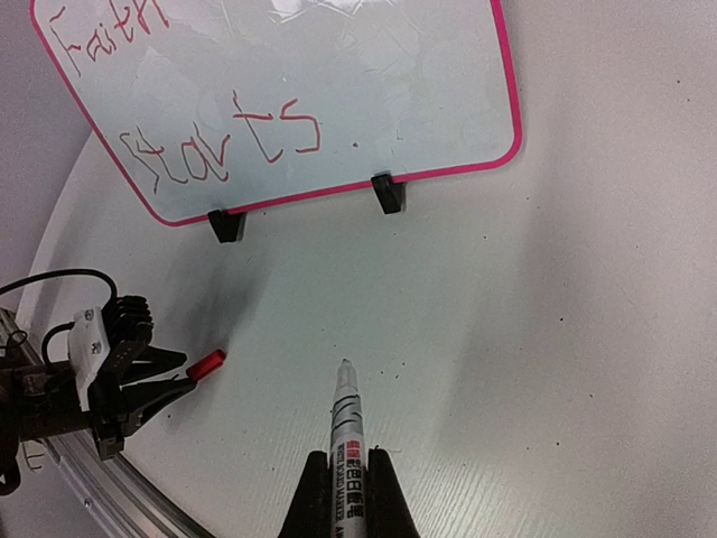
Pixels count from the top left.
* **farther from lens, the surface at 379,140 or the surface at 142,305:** surface at 379,140
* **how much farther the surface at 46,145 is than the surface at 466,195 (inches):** 11
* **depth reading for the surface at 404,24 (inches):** 8
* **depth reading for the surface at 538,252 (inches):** 10
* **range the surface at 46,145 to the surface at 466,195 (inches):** 29
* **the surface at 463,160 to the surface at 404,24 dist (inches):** 4
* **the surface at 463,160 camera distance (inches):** 10
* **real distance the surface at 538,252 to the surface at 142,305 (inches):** 10
